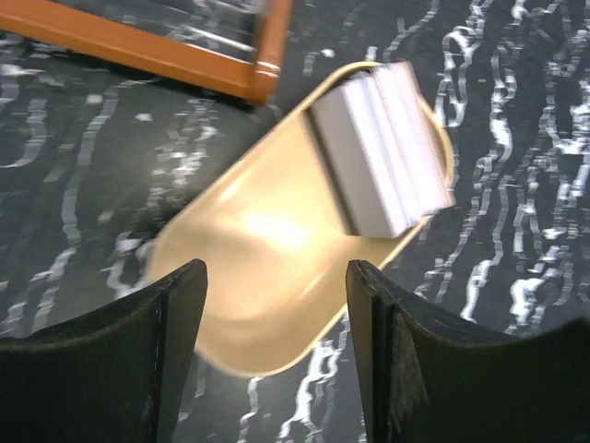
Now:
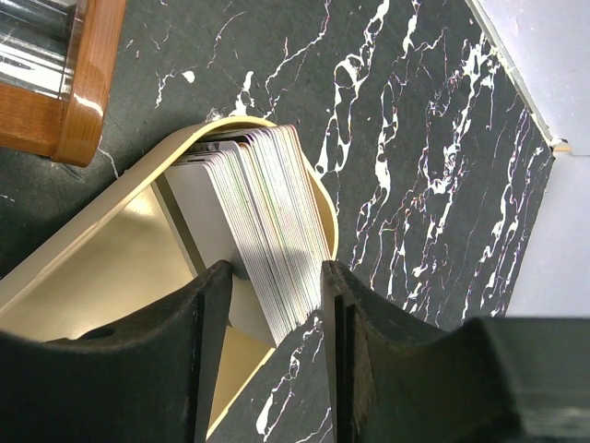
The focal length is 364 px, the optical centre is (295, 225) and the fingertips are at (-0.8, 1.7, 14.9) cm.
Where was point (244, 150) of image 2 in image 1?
[370, 78]
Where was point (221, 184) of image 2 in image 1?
[353, 100]
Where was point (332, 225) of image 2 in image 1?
[445, 154]
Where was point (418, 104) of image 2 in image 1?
[535, 66]
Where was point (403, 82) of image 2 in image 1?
[517, 46]
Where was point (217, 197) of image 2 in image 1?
[351, 109]
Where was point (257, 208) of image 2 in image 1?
[381, 120]
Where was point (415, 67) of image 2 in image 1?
[528, 31]
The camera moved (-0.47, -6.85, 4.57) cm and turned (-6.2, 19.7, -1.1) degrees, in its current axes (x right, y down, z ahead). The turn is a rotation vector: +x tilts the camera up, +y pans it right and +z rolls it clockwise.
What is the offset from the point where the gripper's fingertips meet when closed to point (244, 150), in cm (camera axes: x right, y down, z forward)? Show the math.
Same point in image 1: (370, 78)
Lens distortion: small
Corrected for the turn = (370, 78) rotated by (6.2, -19.7, 1.1) degrees = (247, 32)
Shift in y = 32 − 150 = -118 px
Pixels from centre = 32 − 225 = -193 px
Depth = (focal length × move down − pixels from centre × move ahead) ÷ shift = (364 × (-6.85) − (-193) × 4.57) ÷ (-118) = (-2493.4 − (-882.01)) ÷ (-118) = -1611.39 ÷ (-118) = 13.7 cm
Right of the camera = (x − centre x) × depth ÷ focal length = (244 − 295) × 13.7 ÷ 364 = -1.9 cm
Down from the camera = (y − centre y) × depth ÷ focal length = (150 − 225) × 13.7 ÷ 364 = -2.8 cm
Offset = (right, down, depth) − fingertips = (-1.9, -2.8, 13.7) − (-0.8, 1.7, 14.9) = (-1.1, -4.5, -1.2) cm
Between the fingers? no
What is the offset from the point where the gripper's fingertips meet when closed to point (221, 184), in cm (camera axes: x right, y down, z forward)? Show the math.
Same point in image 1: (353, 100)
Lens distortion: small
Corrected for the turn = (353, 100) rotated by (6.2, -19.7, 1.1) degrees = (229, 53)
Shift in y = 53 − 184 = -131 px
Pixels from centre = 53 − 225 = -172 px
Depth = (focal length × move down − pixels from centre × move ahead) ÷ shift = (364 × (-6.85) − (-172) × 4.57) ÷ (-131) = (-2493.4 − (-786.04)) ÷ (-131) = -1707.36 ÷ (-131) = 13.0 cm
Right of the camera = (x − centre x) × depth ÷ focal length = (221 − 295) × 13.0 ÷ 364 = -2.6 cm
Down from the camera = (y − centre y) × depth ÷ focal length = (184 − 225) × 13.0 ÷ 364 = -1.5 cm
Offset = (right, down, depth) − fingertips = (-2.6, -1.5, 13.0) − (-0.8, 1.7, 14.9) = (-1.8, -3.2, -1.9) cm
Between the fingers? no
